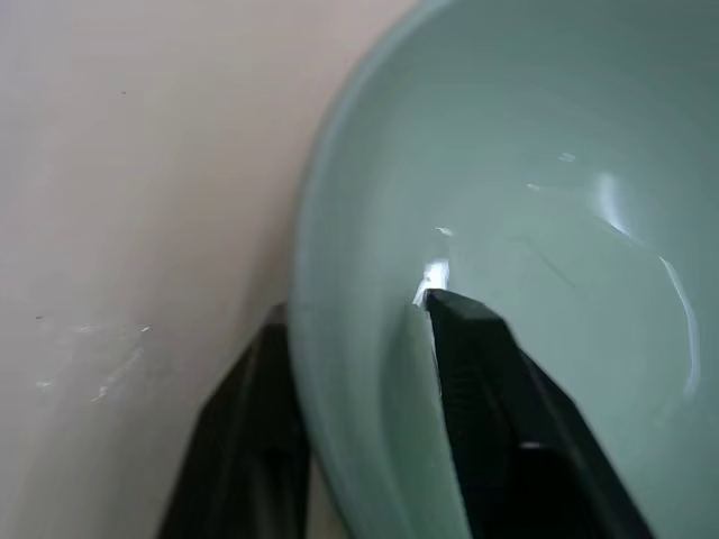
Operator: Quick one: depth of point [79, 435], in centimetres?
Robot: Estimated at 10.5 centimetres.
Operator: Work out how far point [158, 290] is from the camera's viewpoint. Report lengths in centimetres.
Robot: 11.8 centimetres, roughly.
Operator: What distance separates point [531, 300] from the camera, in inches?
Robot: Its depth is about 4.4 inches.
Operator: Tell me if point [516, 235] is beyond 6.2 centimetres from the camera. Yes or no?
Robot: yes
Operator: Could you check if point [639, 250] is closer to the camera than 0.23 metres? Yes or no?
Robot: yes
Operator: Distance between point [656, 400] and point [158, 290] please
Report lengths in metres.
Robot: About 0.133 metres.
